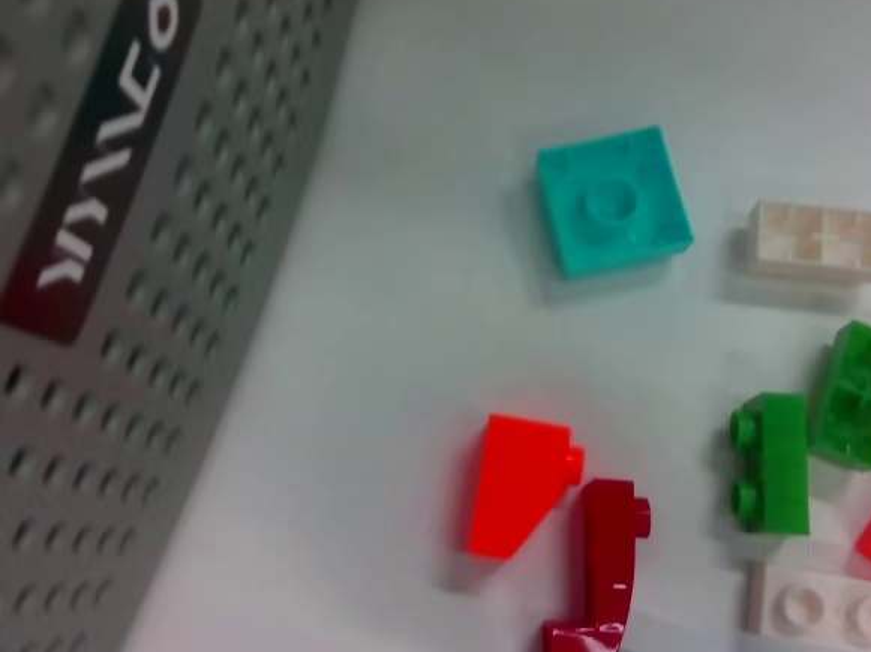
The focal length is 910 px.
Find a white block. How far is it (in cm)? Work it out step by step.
Location: (822, 237)
Edges: (815, 283), (823, 206)
Apparent size = √((823 - 815)² + (283 - 206)²) = 77 px
Real size ≈ 1.9 cm
Distance from the camera = focal length · real size / apparent size = 910 · 1.9 / 77 = 22.5 cm
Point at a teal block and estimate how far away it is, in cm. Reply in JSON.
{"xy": [613, 201], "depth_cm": 22.5}
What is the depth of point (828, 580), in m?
0.201
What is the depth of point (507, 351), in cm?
22.3
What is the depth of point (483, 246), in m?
0.229
